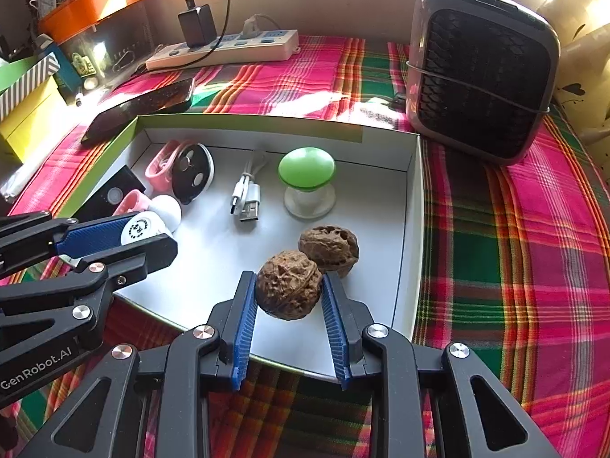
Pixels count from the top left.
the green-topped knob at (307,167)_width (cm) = 3
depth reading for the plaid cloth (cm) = 10
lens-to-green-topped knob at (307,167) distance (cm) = 15
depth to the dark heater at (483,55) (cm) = 12
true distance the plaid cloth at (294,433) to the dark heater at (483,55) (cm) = 24
